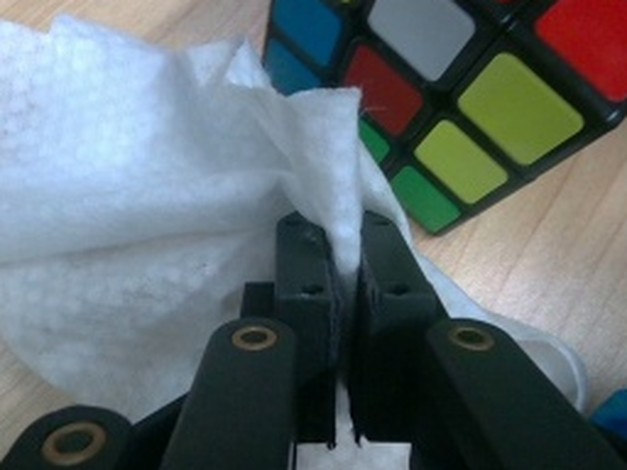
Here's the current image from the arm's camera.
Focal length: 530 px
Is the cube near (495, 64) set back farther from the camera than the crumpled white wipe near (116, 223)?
no
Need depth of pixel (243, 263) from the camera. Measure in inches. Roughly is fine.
4 in
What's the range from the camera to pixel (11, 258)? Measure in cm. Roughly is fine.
9 cm
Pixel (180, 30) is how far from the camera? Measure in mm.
120 mm
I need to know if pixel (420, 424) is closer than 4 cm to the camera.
no
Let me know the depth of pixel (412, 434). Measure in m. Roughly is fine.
0.07 m
